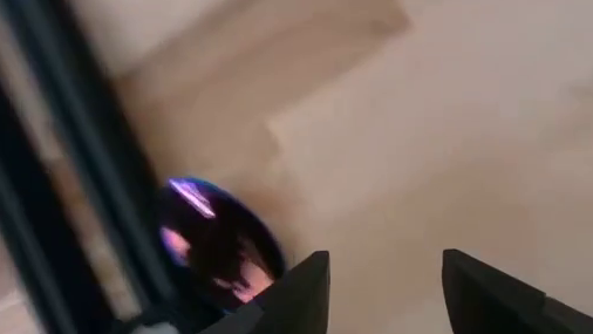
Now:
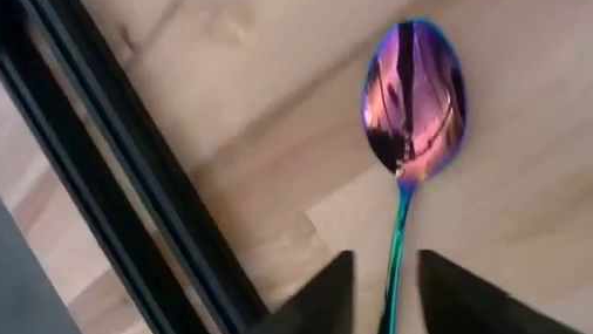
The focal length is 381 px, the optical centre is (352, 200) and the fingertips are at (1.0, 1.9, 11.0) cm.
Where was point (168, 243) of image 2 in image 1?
[77, 174]
